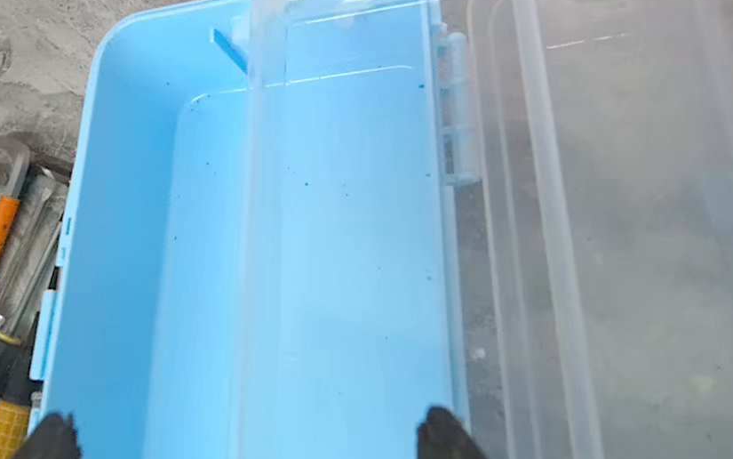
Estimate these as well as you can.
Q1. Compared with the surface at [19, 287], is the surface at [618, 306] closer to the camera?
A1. yep

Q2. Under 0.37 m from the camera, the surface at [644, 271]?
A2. yep

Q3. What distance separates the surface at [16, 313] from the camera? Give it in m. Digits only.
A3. 0.317

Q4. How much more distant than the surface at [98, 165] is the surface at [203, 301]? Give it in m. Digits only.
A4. 0.039

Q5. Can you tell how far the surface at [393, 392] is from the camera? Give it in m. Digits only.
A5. 0.262

